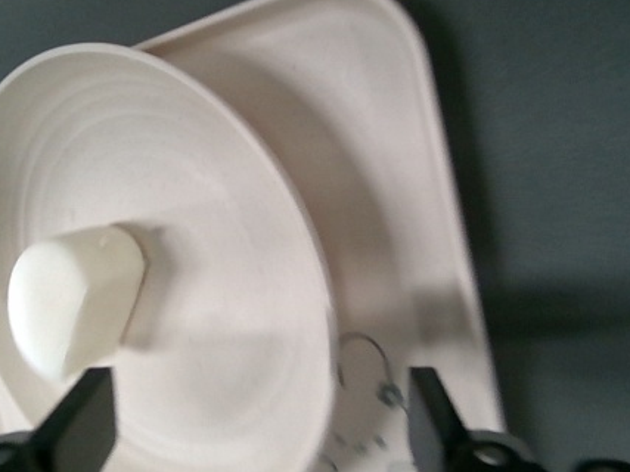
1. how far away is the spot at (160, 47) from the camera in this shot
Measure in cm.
Around 21.8 centimeters.
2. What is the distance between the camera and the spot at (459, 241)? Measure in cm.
Close to 18.6 centimeters.
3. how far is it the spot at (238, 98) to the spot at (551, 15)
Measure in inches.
Best guess: 4.3 inches.
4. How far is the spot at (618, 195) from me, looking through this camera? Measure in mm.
Roughly 166 millimeters.
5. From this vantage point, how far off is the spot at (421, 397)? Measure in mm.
The depth is 139 millimeters.
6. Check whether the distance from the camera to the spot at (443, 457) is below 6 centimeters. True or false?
False.
